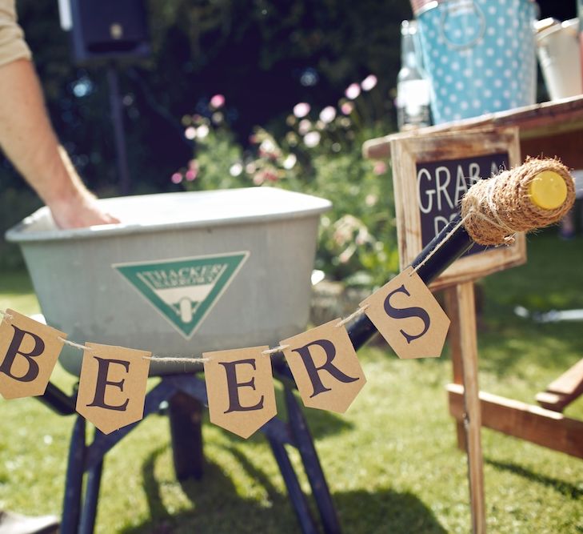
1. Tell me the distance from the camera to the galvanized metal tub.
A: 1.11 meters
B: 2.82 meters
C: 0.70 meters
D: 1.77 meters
D
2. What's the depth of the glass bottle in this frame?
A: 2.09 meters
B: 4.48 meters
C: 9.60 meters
A
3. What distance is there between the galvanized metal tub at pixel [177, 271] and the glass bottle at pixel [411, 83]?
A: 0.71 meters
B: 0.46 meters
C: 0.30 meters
A
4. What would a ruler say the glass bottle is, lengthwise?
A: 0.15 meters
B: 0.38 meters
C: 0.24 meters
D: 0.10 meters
C
